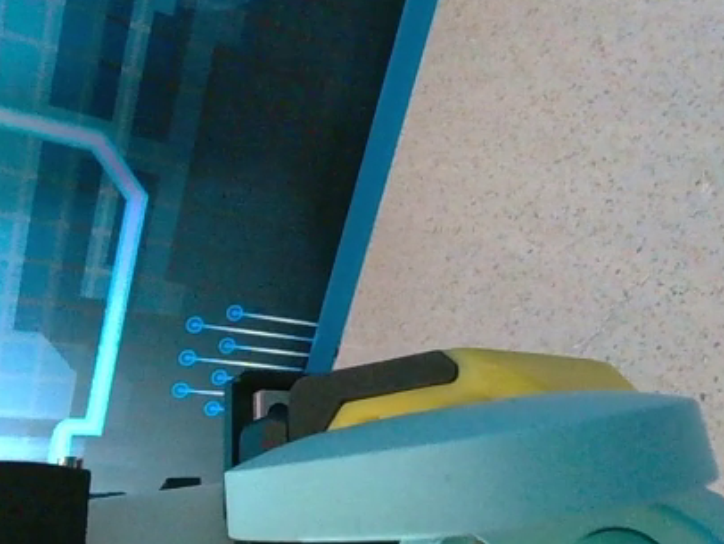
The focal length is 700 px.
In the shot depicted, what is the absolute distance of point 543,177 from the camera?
50.4 cm

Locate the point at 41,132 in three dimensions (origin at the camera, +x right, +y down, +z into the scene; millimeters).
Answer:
(-276, -119, 616)

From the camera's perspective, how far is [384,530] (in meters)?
0.06

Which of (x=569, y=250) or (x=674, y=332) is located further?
(x=569, y=250)

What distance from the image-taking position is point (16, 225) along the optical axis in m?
0.62

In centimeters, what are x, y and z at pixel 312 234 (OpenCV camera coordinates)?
(-5.2, -3.9, 75.6)

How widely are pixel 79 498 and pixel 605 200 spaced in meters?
0.39

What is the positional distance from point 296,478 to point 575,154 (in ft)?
1.47

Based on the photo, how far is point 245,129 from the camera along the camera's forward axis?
695 mm

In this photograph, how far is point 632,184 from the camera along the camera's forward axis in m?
0.43

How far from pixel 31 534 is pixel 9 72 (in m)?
0.57

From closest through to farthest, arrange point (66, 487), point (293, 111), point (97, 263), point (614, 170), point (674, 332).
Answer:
point (66, 487) → point (674, 332) → point (614, 170) → point (97, 263) → point (293, 111)

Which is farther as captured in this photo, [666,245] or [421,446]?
[666,245]

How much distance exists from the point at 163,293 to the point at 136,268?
0.04 m

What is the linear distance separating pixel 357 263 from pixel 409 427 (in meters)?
0.64

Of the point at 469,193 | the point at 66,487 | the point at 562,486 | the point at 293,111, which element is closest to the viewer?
the point at 562,486

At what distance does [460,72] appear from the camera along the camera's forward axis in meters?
0.61

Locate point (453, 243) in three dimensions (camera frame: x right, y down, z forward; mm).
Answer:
(75, -23, 579)

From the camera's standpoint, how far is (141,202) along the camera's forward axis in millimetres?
668

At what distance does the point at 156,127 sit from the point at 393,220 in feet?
0.77

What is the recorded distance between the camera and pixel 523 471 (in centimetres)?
5.7

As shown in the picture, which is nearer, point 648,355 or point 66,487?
point 66,487

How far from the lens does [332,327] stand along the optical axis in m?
0.75
